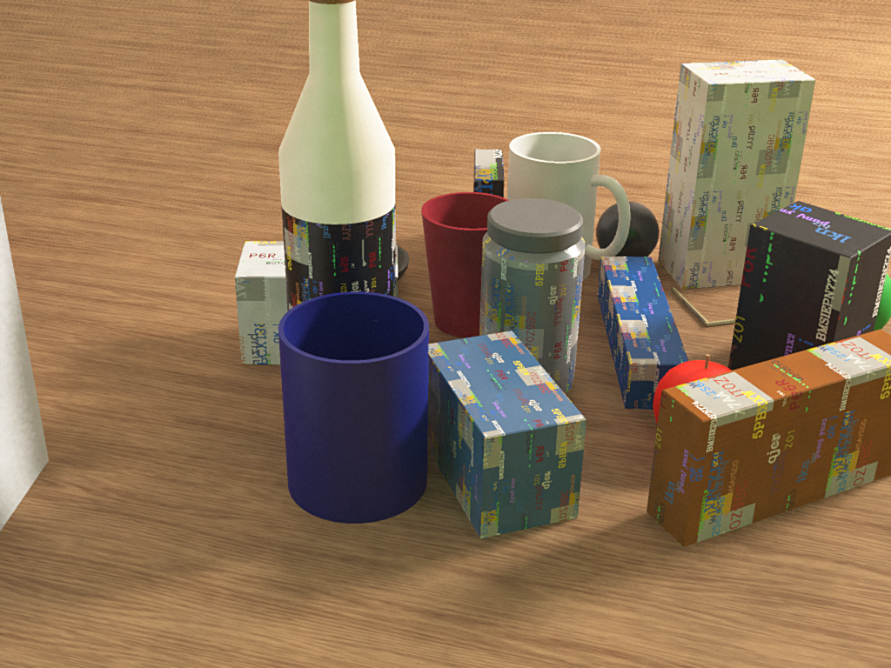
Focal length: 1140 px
the depth at pixel (664, 228)?
A. 160.1 centimetres
B. 102.5 centimetres

B. 102.5 centimetres

Compute the depth of the hex key at (699, 314) in camera coordinates.
A. 94.8 centimetres
B. 191.4 centimetres
C. 47.0 centimetres

A. 94.8 centimetres

Work out whether the jar at (535, 280) or pixel (600, 234) is the more distant one.
A. the jar at (535, 280)
B. pixel (600, 234)

B. pixel (600, 234)

